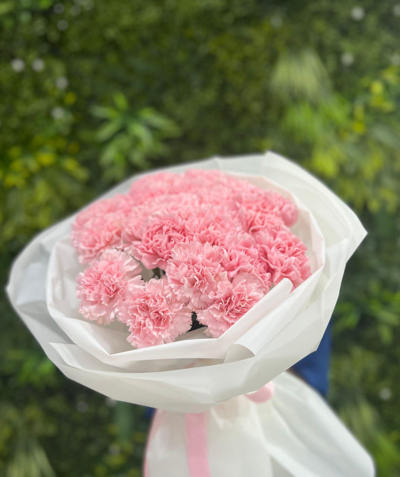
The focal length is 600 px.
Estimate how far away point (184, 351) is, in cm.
54.1
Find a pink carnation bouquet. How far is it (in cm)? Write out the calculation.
Position in the image: (185, 254)
Opposite edges: (79, 274), (295, 235)
Size in pixels = sqrt((295 - 79)^2 + (274 - 235)^2) = 219 px
Physical size ≈ 20.8 cm
Distance = focal length * physical size / size in pixels = 600 * 20.8 / 219 = 57.0 cm
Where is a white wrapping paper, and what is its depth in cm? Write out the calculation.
Position in the image: (192, 354)
Opposite edges: (44, 349), (364, 235)
Size in pixels = sqrt((364 - 44)^2 + (349 - 235)^2) = 340 px
Physical size ≈ 32.3 cm
Distance = focal length * physical size / size in pixels = 600 * 32.3 / 340 = 57.0 cm
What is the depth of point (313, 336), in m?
0.572
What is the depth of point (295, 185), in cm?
72.8
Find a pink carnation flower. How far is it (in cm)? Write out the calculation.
Position in the image: (154, 314)
Opposite edges: (119, 309), (191, 320)
Size in pixels = sqrt((191 - 119)^2 + (320 - 309)^2) = 73 px
Physical size ≈ 6.5 cm
Distance = focal length * physical size / size in pixels = 600 * 6.5 / 73 = 53.4 cm
